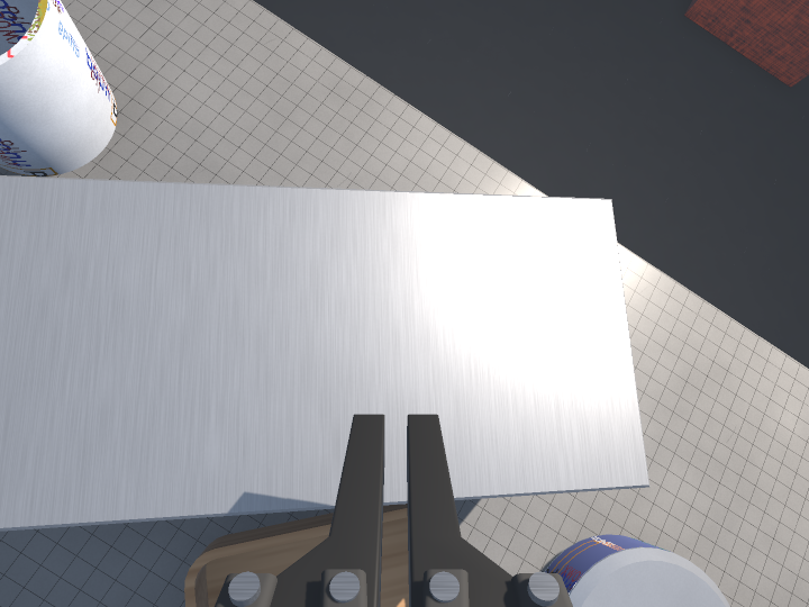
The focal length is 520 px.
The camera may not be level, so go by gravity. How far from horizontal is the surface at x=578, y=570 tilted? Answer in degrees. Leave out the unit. 90
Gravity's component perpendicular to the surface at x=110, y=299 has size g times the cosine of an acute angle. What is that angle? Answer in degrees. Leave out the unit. 0
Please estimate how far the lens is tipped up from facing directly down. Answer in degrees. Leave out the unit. 16
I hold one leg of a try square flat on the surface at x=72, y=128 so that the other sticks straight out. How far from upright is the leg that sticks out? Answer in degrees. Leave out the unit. 89
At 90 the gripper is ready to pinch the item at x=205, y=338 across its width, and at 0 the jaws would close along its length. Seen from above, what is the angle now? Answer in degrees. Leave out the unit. 2
